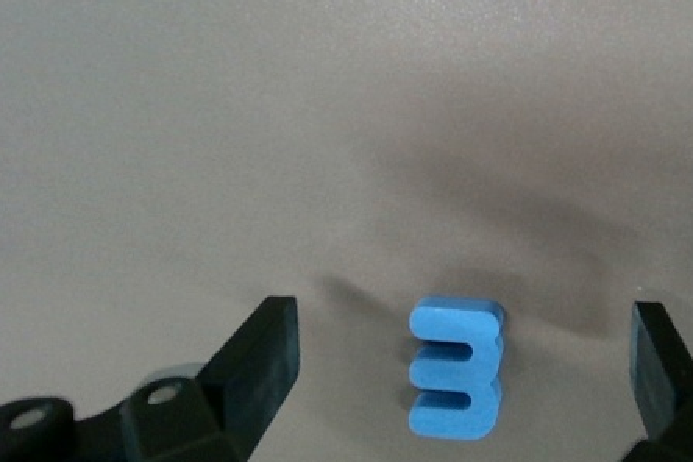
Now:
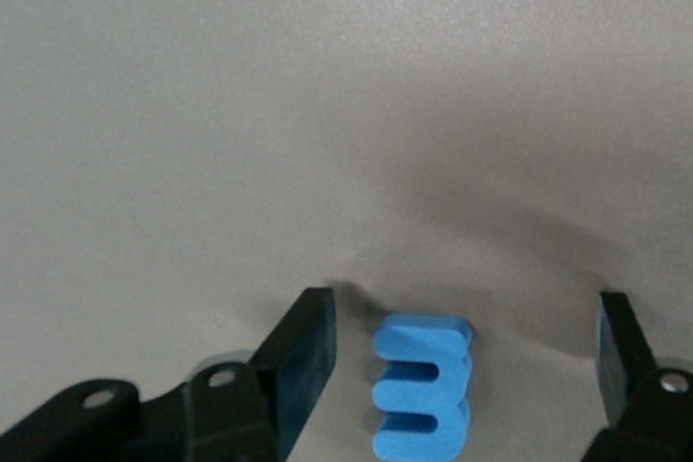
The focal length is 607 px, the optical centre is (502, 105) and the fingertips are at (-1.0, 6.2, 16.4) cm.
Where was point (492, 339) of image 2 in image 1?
[523, 321]
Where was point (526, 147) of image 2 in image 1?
[557, 137]
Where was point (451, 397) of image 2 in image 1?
[484, 376]
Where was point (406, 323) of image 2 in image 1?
[441, 305]
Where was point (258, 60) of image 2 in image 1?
[299, 52]
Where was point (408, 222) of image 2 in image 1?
[440, 209]
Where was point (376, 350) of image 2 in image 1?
[412, 330]
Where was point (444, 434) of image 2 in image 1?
[477, 411]
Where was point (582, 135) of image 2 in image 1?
[611, 126]
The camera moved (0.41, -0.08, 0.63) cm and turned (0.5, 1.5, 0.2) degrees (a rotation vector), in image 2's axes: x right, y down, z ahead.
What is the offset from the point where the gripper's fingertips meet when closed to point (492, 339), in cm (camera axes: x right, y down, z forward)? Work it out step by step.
Same point in image 1: (523, 321)
Lens distortion: small
Corrected for the turn = (523, 321) rotated by (-0.5, -1.5, -0.2) degrees = (508, 327)
Parallax in x = 508 - 492 = 16 px
Pixels from centre = 508 - 502 = 6 px
Depth = (focal length · move right - pixels from centre · move ahead) / parallax = (607 · 0.41 - 6 · 0.63) / 16 = (248.87 - 3.78) / 16 = 245.09 / 16 = 15.3 cm
Right of the camera = (x - centre x) · depth / focal length = (492 - 502) · 15.3 / 607 = -0.3 cm
Down from the camera = (y - centre y) · depth / focal length = (339 - 105) · 15.3 / 607 = 5.9 cm
Offset = (right, down, depth) - fingertips = (-0.3, 5.9, 15.3) - (-1.0, 6.2, 16.4) = (0.7, -0.3, -1.1) cm
Between the fingers? yes
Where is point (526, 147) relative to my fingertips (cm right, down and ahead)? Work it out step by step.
Same point in image 1: (557, 137)
Lens distortion: small
Corrected for the turn = (557, 137) rotated by (-0.5, -1.5, -0.2) degrees = (541, 142)
Parallax in x = 541 - 526 = 15 px
Pixels from centre = 541 - 502 = 39 px
Depth = (focal length · move right - pixels from centre · move ahead) / parallax = (607 · 0.41 - 39 · 0.63) / 15 = (248.87 - 24.57) / 15 = 224.3 / 15 = 15.0 cm
Right of the camera = (x - centre x) · depth / focal length = (526 - 502) · 15.0 / 607 = 0.6 cm
Down from the camera = (y - centre y) · depth / focal length = (147 - 105) · 15.0 / 607 = 1.0 cm
Offset = (right, down, depth) - fingertips = (0.6, 1.0, 15.0) - (-1.0, 6.2, 16.4) = (1.6, -5.2, -1.4) cm
Between the fingers? no
